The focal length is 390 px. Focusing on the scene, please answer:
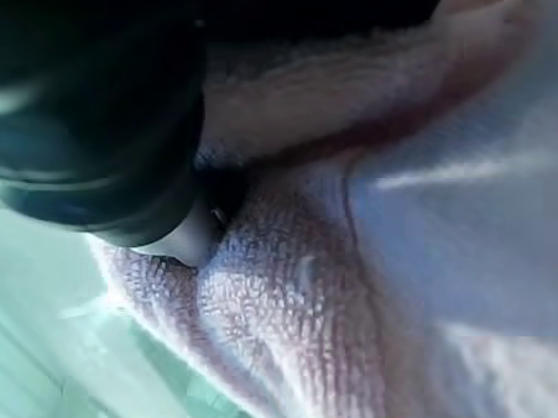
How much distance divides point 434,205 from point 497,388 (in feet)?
0.151

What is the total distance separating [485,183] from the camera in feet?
0.318

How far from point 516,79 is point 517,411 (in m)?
0.077

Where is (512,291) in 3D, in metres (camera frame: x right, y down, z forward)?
(0.055, 0.020, 0.097)

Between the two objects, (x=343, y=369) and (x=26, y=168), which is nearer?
(x=26, y=168)

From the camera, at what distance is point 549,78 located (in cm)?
9.6

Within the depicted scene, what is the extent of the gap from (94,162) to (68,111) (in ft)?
0.034

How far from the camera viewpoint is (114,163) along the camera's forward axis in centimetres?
7.3

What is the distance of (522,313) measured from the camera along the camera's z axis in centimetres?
9.6

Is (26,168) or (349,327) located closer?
(26,168)

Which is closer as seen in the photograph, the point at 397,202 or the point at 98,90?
the point at 98,90

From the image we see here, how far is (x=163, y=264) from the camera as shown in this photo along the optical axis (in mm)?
94

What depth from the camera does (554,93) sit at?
0.095 m

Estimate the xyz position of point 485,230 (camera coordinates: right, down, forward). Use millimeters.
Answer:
(49, 6, 98)

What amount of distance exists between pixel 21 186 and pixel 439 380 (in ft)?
0.341

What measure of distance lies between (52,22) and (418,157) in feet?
0.256

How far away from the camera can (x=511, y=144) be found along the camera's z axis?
0.313ft

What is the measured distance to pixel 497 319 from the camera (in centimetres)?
9.6

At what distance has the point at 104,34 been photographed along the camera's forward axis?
0.204 feet

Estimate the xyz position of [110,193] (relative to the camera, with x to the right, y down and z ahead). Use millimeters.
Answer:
(-34, -3, 78)

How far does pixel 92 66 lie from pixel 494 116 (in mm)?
86
